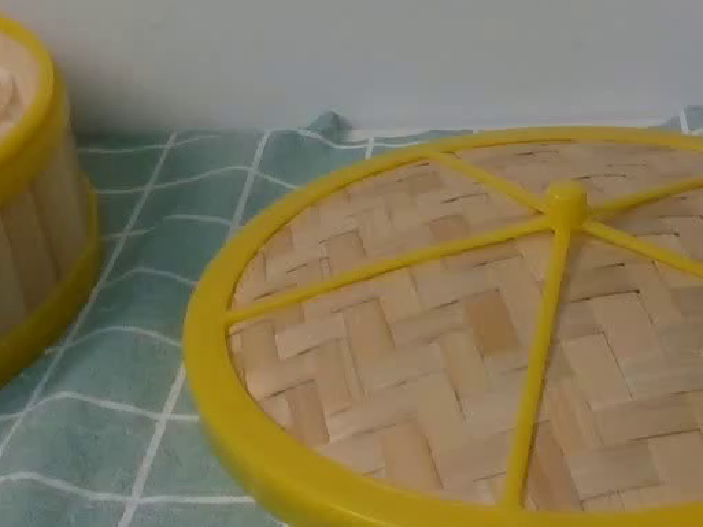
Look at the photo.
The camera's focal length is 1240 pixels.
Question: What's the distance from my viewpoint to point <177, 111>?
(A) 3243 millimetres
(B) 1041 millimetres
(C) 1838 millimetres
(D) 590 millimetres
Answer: D

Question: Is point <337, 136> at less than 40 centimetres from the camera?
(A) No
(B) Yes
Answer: A

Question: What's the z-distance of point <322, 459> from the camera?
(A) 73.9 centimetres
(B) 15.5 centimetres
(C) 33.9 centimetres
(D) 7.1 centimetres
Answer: C

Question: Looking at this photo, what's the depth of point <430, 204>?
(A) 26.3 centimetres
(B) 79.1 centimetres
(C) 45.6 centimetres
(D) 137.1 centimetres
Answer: C

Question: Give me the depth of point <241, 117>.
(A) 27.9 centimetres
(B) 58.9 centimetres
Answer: B

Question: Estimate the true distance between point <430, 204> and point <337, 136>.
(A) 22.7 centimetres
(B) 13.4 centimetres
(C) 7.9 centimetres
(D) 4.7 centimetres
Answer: B

